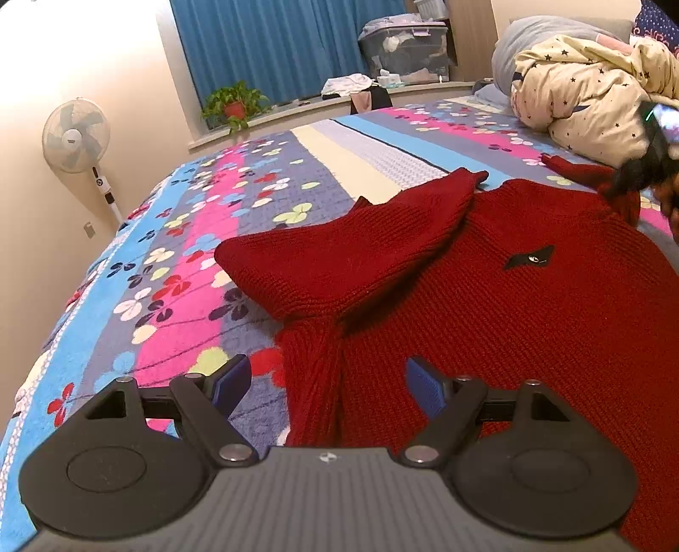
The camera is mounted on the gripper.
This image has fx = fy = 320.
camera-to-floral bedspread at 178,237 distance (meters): 0.58
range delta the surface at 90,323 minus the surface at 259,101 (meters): -1.45
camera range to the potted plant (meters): 1.75
